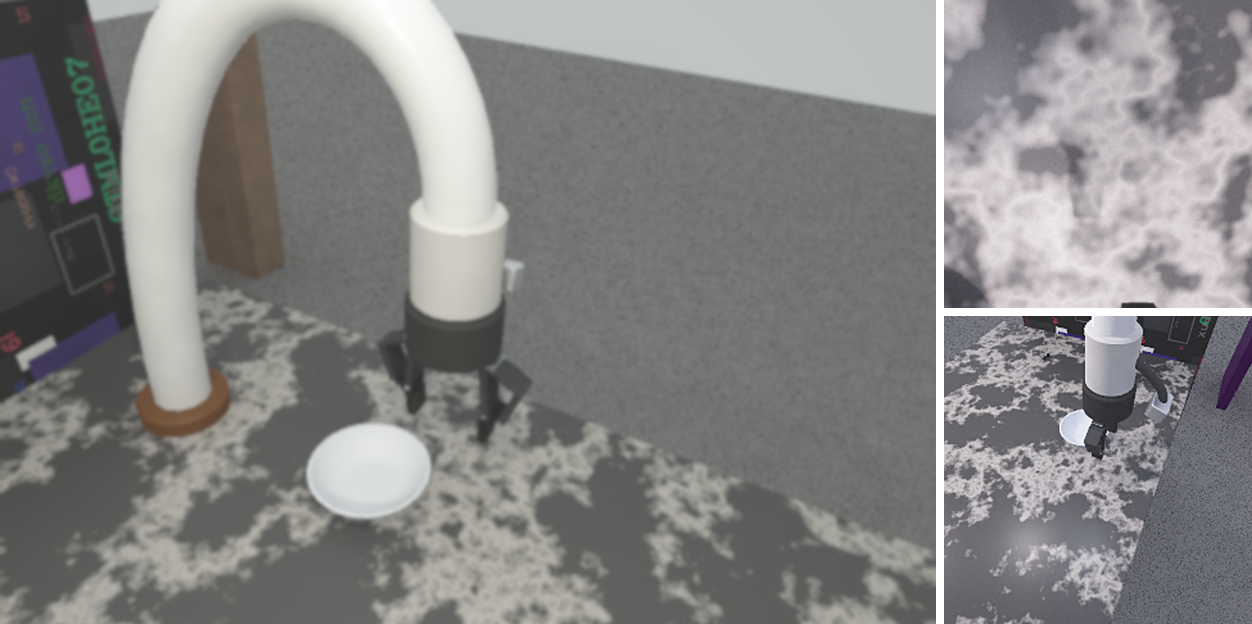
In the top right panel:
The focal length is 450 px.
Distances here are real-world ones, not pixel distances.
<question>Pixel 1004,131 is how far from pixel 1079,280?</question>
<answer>In the real scene, pixel 1079,280 and pixel 1004,131 are separated by 2.7 in, point to point.</answer>
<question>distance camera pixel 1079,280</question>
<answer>The camera sees pixel 1079,280 at a depth of 7.0 in.</answer>
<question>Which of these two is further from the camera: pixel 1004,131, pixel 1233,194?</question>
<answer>Of the two, pixel 1004,131 and pixel 1233,194, the farther is pixel 1233,194.</answer>
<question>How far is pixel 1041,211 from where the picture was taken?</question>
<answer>Along the camera's viewing axis, pixel 1041,211 is 6.6 in out.</answer>
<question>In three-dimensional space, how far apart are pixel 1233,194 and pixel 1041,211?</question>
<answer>As the crow flies, pixel 1233,194 to pixel 1041,211 is 2.8 in.</answer>
